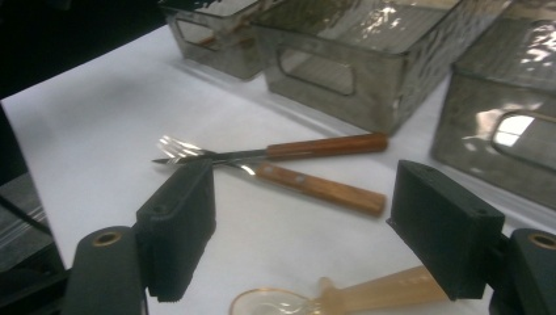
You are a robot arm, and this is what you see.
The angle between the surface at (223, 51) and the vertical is 1°.
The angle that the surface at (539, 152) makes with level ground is 87°.
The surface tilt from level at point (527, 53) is 1°.
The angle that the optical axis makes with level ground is 46°.
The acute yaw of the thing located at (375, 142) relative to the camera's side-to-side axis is 3°.
